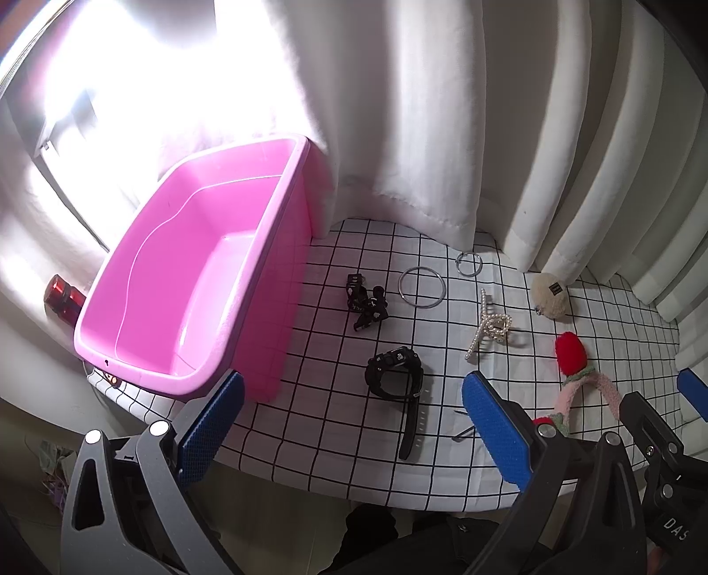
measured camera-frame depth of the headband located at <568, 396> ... 26 centimetres
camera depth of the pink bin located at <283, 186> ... 26 centimetres
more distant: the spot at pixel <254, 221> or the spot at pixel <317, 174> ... The spot at pixel <254, 221>
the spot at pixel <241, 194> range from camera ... 41 centimetres
